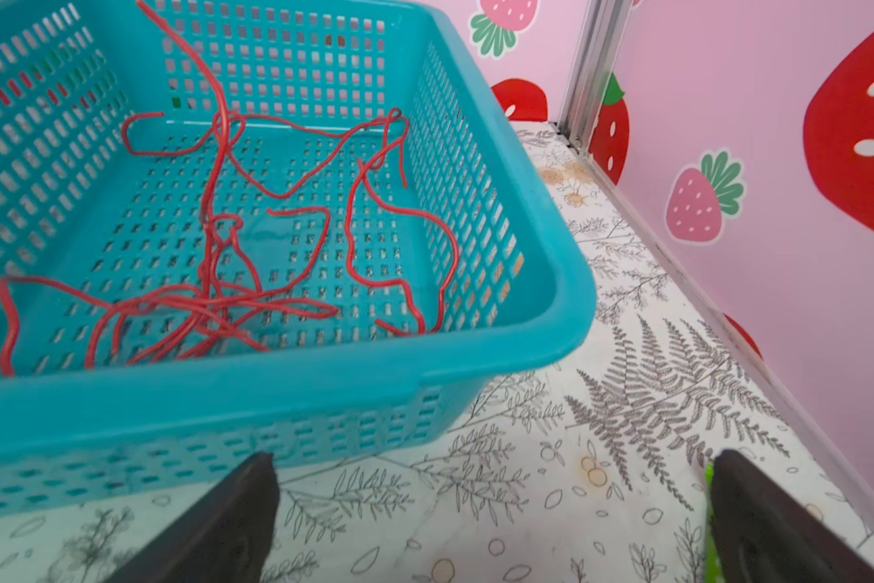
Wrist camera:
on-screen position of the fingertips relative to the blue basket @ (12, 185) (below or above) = below
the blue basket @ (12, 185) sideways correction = left: 0.239 m
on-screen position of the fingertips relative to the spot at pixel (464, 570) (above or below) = above
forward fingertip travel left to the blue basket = 0.139 m
